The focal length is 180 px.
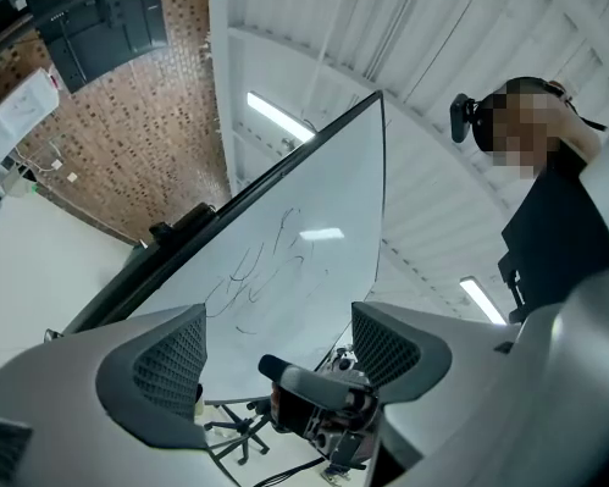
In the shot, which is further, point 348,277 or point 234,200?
point 348,277

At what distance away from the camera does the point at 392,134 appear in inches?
60.60

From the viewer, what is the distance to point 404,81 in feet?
3.545

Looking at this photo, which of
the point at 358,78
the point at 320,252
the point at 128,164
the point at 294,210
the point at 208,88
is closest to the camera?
the point at 294,210

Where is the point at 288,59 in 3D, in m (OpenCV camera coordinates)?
(-0.110, -1.897, 1.336)

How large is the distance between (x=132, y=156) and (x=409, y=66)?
3038 millimetres

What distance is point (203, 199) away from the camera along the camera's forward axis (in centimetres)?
353.5

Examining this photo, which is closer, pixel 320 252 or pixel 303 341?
pixel 320 252

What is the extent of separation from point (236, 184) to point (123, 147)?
2.756 m

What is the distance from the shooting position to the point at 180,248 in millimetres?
172

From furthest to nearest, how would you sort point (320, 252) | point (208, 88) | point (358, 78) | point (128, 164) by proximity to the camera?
1. point (208, 88)
2. point (128, 164)
3. point (358, 78)
4. point (320, 252)

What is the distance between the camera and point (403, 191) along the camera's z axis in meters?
1.978

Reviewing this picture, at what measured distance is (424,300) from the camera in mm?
3224

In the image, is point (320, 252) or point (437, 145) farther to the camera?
point (437, 145)

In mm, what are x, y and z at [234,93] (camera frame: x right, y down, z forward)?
(-1013, -2246, 2077)

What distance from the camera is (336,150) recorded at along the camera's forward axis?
1.110 ft

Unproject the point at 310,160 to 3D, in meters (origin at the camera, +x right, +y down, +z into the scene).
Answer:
(0.012, -0.139, 0.290)

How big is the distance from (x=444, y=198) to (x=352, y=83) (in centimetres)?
146.9

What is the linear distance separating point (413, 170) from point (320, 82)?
1341mm

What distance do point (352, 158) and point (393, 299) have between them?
14.184 ft

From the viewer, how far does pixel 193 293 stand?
219mm

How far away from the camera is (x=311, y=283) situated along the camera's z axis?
0.482m

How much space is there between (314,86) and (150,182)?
2.534 metres
